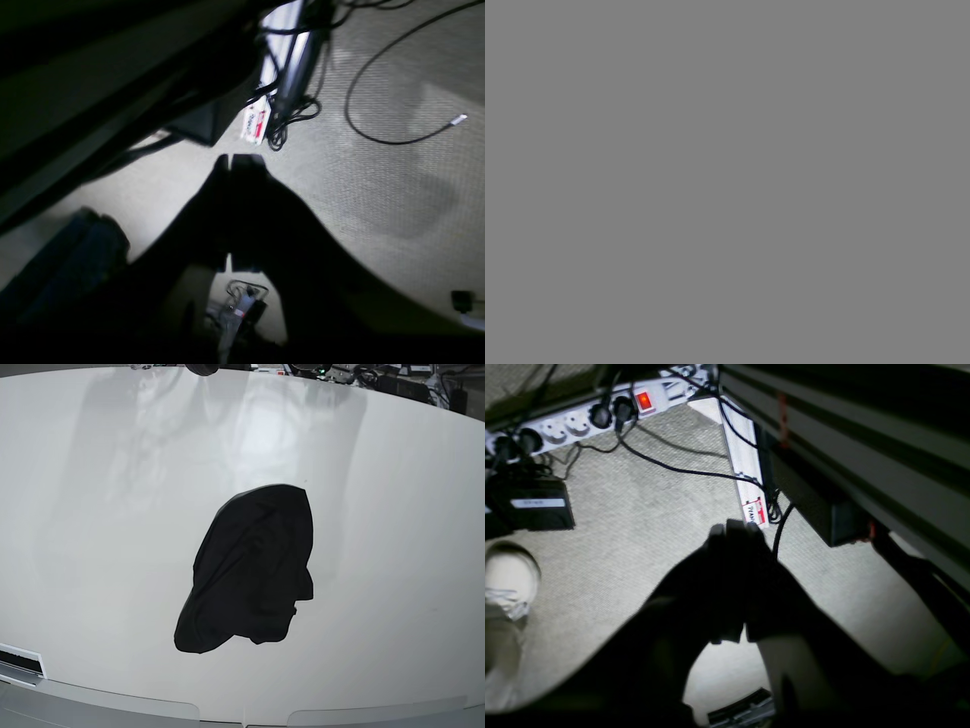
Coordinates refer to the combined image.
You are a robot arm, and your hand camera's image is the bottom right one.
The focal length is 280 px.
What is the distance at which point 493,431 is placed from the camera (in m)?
0.560

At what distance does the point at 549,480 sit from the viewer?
0.635 meters

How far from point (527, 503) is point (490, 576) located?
0.806ft

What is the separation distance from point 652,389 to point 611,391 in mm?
82

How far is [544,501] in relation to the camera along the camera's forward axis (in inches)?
24.86

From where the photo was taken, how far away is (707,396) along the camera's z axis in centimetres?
60.3

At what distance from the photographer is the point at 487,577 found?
27.79 inches

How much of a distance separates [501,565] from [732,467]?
0.646 m

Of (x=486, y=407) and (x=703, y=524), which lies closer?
(x=486, y=407)

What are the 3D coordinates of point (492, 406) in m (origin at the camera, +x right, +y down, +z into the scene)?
(-0.499, -0.295, 0.582)

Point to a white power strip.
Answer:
(583, 417)

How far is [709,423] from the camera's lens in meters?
0.667

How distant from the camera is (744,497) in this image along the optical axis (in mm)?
792

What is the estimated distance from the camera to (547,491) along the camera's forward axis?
2.041ft

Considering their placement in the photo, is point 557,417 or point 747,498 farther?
point 747,498

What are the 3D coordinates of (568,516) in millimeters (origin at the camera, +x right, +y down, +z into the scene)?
(-382, -70, 665)

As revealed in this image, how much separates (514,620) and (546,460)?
465 mm
